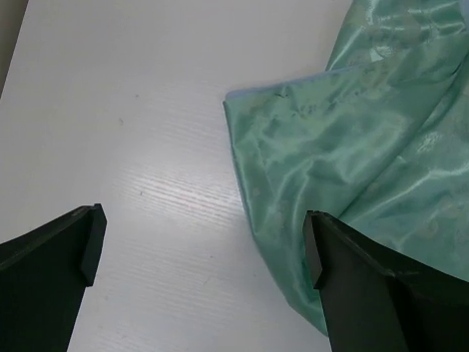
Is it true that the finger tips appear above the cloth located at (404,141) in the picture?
No.
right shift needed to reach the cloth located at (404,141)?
Yes.
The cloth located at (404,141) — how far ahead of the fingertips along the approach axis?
7.1 inches from the fingertips.
